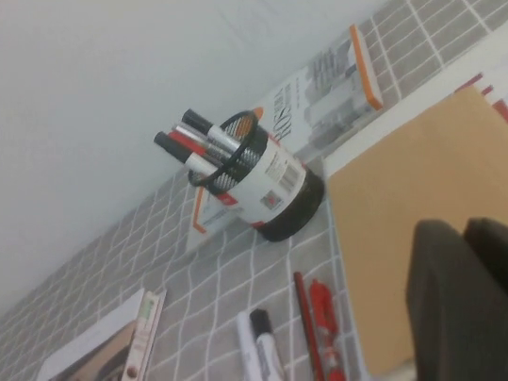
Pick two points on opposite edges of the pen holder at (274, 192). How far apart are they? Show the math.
Real span ≈ 7.5 cm
Opposite edges: (236, 212), (283, 148)
Apparent span = √((283 - 236)² + (212 - 148)²) = 79 px
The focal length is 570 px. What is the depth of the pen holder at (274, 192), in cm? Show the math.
Depth = focal length · real span / apparent span = 570 · 7.5 / 79 = 54.1 cm
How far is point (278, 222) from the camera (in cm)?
53.2
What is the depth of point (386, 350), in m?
0.324
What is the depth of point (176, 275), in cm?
65.9
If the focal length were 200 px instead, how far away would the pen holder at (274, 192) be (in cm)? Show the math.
Depth = focal length · real span / apparent span = 200 · 7.5 / 79 = 19.0 cm
